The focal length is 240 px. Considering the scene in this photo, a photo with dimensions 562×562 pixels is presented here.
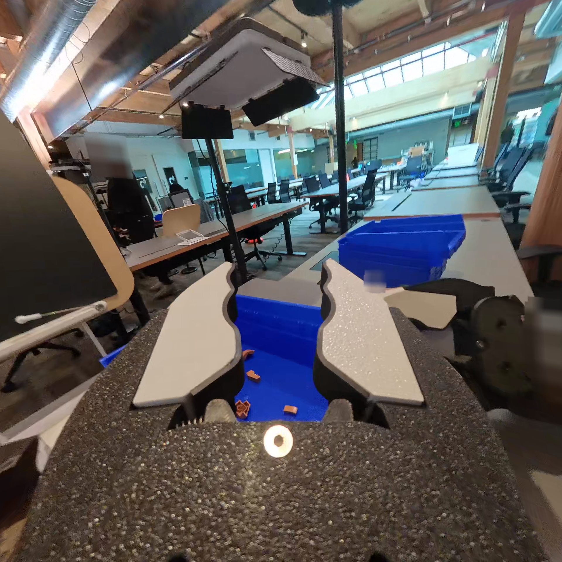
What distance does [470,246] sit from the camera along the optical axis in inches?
39.43

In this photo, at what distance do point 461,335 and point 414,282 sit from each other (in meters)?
0.567

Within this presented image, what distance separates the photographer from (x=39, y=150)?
4.583 meters

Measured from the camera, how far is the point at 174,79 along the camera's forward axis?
0.506m

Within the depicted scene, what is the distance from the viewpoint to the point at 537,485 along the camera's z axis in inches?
9.35

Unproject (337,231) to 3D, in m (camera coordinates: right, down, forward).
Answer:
(1.082, -0.947, 4.527)

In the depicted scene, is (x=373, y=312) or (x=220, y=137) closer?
(x=373, y=312)

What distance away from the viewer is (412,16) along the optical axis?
429.8 cm

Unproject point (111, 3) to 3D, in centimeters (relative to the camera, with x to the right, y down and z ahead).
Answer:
(-166.5, -271.5, 231.0)

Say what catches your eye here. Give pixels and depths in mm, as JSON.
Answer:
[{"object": "blue bin", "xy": [278, 328], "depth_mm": 382}, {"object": "black pole", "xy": [339, 121], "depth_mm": 1316}, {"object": "grey table", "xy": [486, 243], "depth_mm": 1006}, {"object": "stand", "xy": [225, 205], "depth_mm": 737}]

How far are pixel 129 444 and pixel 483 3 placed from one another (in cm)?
676.4

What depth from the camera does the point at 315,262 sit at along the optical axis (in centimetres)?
110.2

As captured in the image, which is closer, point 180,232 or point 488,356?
point 488,356

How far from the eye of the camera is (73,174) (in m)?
1.242

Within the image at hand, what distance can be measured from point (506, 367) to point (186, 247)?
6.126ft

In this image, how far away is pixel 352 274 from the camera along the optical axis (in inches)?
4.41

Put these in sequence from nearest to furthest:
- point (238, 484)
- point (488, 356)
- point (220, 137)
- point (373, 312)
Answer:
1. point (238, 484)
2. point (373, 312)
3. point (488, 356)
4. point (220, 137)

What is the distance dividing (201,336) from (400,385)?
0.205 feet
